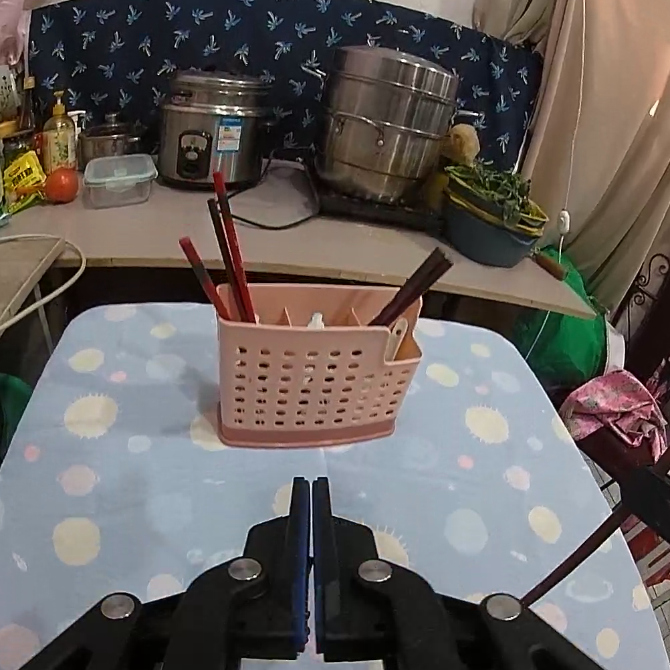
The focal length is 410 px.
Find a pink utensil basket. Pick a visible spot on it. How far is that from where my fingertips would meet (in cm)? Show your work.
Where the fingertips would meet: pixel (310, 488), depth ~ 13.1 cm
Pink utensil basket: pixel (297, 386), depth ~ 35.5 cm
Ahead = object depth - fingertip depth = 35.5 - 13.1 = 22.4 cm
Right of the fingertips ~ -1.2 cm
Down from the fingertips ~ -3.0 cm
Distance = sqrt(ahead**2 + right**2 + down**2) = sqrt(22.4**2 + (-1.2)**2 + (-3.0)**2) = 22.6 cm
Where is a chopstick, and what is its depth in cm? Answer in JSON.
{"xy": [185, 241], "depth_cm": 24.5}
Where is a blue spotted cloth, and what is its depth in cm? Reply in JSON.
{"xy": [215, 33], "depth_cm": 74.0}
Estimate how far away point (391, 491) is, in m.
0.383
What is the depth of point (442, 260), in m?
0.286
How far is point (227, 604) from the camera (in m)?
0.066
